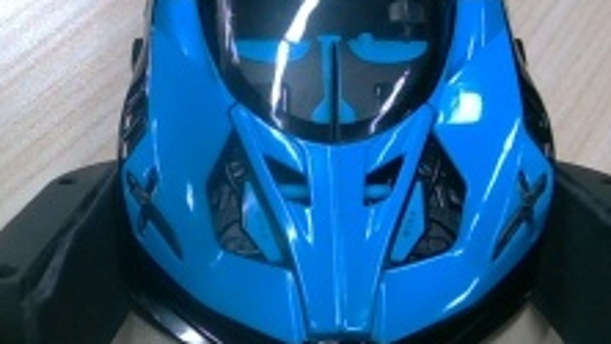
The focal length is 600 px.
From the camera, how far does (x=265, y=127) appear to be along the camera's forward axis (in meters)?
0.080

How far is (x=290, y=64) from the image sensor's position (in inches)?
3.21

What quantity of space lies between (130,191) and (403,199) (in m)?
0.037

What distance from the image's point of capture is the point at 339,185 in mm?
79

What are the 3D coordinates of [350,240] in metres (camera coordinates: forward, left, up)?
(0.078, -0.006, -0.009)

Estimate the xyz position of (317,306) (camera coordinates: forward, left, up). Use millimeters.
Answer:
(77, -1, -17)

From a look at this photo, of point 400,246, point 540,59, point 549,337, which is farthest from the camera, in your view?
point 540,59

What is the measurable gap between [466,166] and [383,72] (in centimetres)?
1.7

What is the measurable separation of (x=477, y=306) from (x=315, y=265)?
23 millimetres

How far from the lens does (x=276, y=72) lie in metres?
0.081

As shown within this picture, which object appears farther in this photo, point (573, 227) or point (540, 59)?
point (540, 59)

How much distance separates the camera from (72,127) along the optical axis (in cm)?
12.2

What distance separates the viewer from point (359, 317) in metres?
0.077

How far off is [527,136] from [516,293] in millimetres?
23

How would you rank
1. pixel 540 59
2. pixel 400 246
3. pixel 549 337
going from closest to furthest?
pixel 400 246 < pixel 549 337 < pixel 540 59

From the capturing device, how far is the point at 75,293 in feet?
0.234

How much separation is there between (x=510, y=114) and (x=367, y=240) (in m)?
0.027

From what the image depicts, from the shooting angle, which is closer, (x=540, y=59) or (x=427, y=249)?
(x=427, y=249)

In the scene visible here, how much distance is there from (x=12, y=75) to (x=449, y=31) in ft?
0.310

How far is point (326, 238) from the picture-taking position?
0.255 ft

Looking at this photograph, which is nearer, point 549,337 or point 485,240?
point 485,240

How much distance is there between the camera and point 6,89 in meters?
0.125

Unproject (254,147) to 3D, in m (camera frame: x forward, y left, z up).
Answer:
(0.079, 0.007, 0.003)
